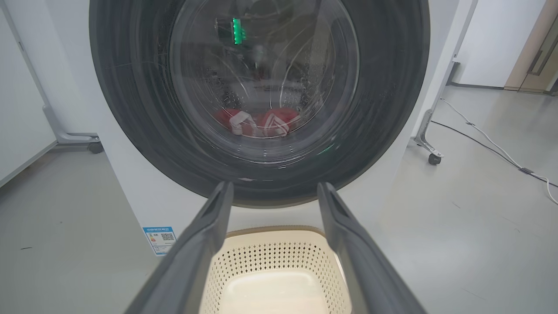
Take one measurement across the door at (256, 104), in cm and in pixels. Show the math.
Real size ≈ 44.5 cm
Endpoints: (107, 104), (413, 104)
Size in the image = 413 − 107 = 306 px
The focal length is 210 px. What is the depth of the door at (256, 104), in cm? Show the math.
Depth = focal length × real size / size in the image = 210 × 44.5 / 306 = 30.5 cm
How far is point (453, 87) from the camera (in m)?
2.61
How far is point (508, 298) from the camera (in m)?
0.51
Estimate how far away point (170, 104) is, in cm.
33.9
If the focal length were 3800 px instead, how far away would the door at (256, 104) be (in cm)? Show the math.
Depth = focal length × real size / size in the image = 3800 × 44.5 / 306 = 552.6 cm
